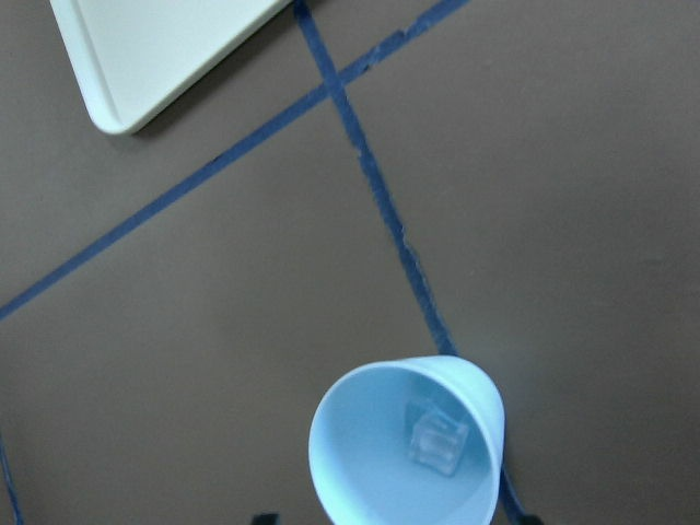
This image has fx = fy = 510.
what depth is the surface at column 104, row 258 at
approximately 38.3 cm

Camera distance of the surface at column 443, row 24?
approximately 27.5 cm

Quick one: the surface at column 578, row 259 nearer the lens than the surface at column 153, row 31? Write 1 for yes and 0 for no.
1

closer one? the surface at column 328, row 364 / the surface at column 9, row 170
the surface at column 328, row 364

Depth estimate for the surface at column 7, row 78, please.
approximately 43.6 cm

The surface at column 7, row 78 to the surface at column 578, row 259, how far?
approximately 47.8 cm

